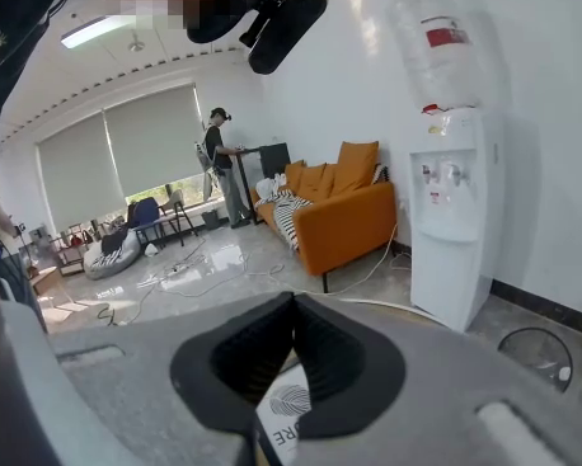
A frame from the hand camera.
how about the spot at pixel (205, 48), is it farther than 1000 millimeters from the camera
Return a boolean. True
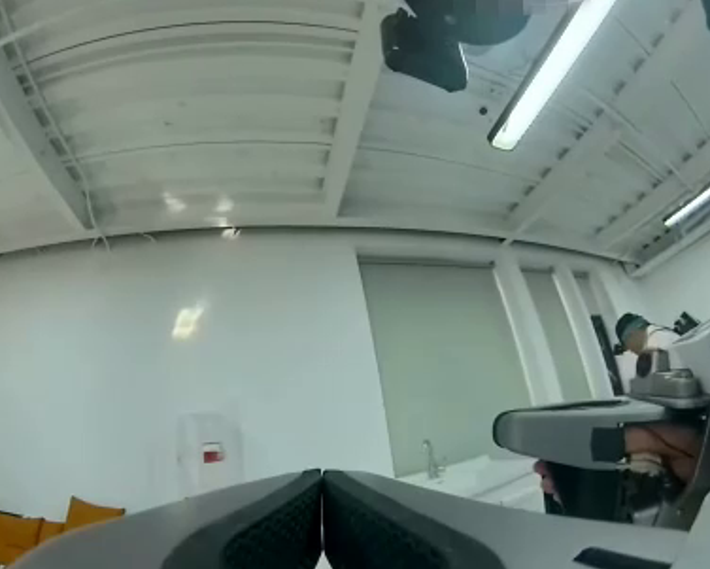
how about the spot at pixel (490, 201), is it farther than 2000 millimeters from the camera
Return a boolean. True
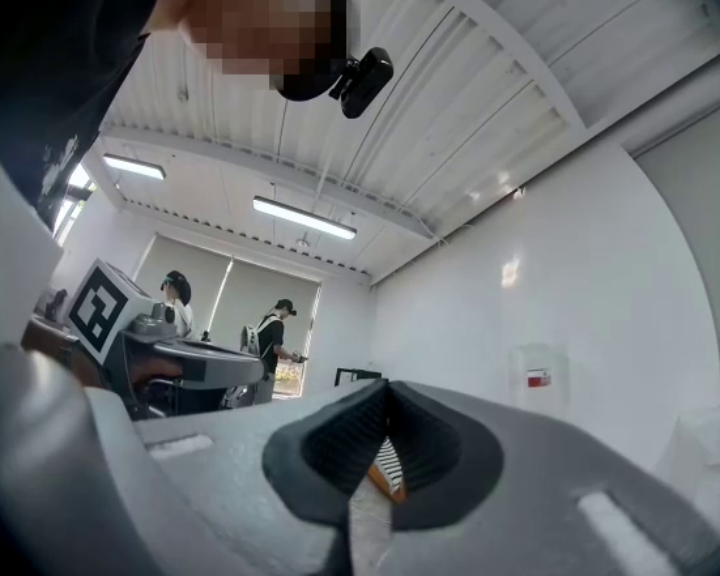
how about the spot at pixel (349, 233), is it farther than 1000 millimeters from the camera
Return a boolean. True
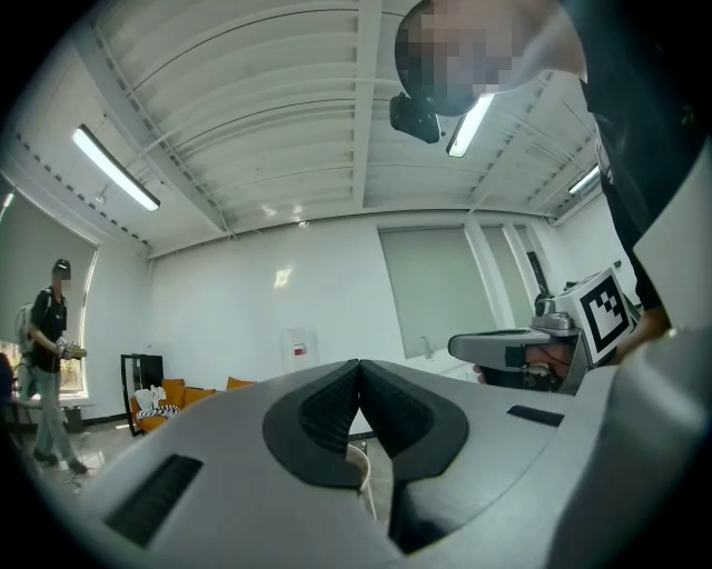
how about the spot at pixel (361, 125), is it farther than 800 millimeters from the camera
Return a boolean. True
